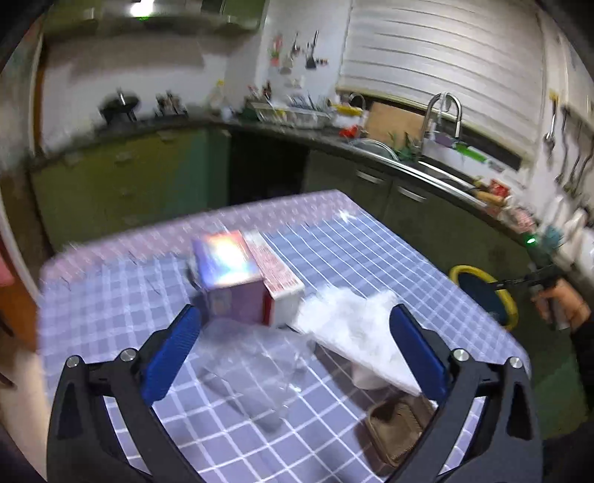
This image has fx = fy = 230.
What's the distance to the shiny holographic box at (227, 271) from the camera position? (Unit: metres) 0.193 metres
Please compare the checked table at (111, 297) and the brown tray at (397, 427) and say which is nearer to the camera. The brown tray
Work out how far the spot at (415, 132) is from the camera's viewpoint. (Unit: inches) 41.0 inches
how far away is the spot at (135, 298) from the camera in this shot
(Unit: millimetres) 226 millimetres
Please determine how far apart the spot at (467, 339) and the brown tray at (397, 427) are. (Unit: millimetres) 189 millimetres
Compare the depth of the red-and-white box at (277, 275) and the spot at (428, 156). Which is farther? The spot at (428, 156)
